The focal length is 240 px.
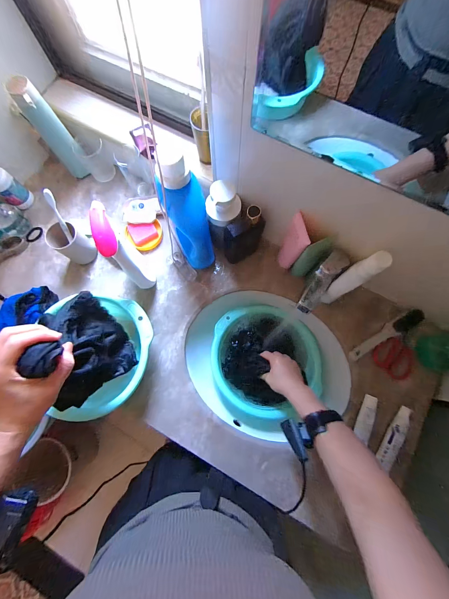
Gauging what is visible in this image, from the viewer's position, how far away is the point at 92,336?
0.378 m

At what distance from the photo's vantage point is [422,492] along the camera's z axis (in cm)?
47.5

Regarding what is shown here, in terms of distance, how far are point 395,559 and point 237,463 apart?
328 millimetres

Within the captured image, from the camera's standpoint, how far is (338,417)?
438 mm

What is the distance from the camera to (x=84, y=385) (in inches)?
16.16

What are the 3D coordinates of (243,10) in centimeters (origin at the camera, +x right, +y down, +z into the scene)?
(2.1, -31.6, 26.0)

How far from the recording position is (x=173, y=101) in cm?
55.5

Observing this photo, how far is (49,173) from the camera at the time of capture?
726mm

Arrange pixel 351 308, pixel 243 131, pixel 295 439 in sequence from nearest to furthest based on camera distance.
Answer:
pixel 243 131 → pixel 295 439 → pixel 351 308

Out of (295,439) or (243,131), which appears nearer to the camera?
(243,131)

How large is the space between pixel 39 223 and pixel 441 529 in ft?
3.694

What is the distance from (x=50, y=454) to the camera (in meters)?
0.905

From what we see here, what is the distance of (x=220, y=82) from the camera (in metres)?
0.341

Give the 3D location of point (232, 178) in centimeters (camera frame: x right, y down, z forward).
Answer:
(1.7, -25.7, 50.4)

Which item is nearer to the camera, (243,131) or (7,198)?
(243,131)

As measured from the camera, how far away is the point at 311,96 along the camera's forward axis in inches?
29.38

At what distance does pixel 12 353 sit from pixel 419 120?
41.19 inches

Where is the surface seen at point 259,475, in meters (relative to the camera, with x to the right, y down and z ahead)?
(0.076, 0.388, 0.525)

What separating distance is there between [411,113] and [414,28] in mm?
178

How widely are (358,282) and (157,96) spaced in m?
0.616

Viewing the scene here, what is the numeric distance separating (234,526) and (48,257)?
0.737 meters

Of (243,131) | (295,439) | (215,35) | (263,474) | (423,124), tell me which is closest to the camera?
(215,35)
